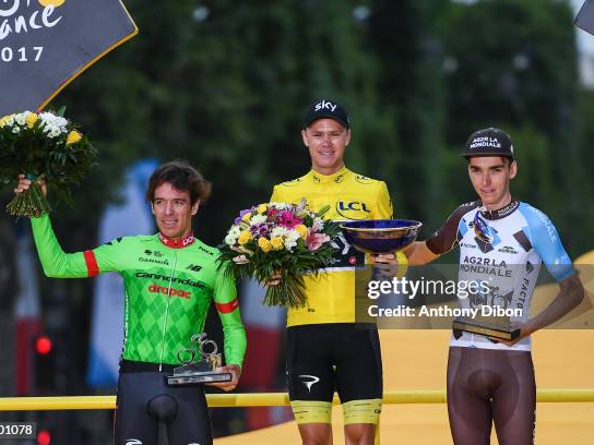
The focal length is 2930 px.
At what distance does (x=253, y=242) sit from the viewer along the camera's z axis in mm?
16187

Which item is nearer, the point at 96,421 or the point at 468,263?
the point at 468,263

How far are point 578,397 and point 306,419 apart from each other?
227 centimetres

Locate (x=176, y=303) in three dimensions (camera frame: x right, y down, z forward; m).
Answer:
(-0.68, 0.46, 16.47)

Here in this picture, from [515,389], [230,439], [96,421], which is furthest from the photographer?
[96,421]

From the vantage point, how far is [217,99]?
197 ft

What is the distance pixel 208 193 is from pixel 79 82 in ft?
120

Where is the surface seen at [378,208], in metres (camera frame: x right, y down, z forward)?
(0.48, -0.08, 17.23)

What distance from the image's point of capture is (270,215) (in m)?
16.4

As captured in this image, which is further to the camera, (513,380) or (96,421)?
(96,421)

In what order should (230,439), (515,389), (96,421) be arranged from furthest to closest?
(96,421)
(230,439)
(515,389)

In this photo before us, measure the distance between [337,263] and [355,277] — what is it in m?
0.13

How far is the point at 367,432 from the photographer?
16.6 meters

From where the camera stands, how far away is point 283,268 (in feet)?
53.4

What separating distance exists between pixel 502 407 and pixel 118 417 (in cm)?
213

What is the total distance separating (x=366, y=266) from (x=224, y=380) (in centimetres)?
133

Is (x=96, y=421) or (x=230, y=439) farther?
(x=96, y=421)

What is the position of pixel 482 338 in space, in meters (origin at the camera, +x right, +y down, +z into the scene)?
(1.02, 0.64, 16.14)

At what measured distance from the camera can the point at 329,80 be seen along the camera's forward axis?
6906 centimetres

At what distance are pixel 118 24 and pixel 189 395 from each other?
303 cm

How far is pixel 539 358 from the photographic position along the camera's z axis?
25283 millimetres

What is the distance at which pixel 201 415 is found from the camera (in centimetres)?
1628

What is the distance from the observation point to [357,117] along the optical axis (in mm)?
74189
